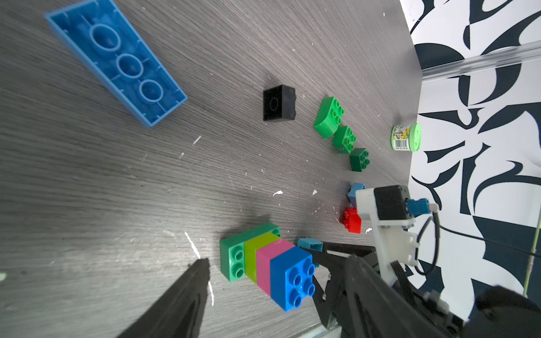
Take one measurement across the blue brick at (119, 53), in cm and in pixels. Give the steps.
Actual size ≈ 3.3 cm
Edge pixels: (93, 74), (141, 38)
Size in the image = √((141 - 93)² + (74 - 38)²) = 60 px
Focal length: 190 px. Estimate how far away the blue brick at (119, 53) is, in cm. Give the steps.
Distance from the camera = focal length × actual size / size in the image = 190 × 3.3 / 60 = 10.4 cm
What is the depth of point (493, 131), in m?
0.589
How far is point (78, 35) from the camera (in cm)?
10.1
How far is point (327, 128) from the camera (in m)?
0.273
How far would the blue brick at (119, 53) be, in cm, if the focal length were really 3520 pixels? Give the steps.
Distance from the camera = focal length × actual size / size in the image = 3520 × 3.3 / 60 = 193.6 cm
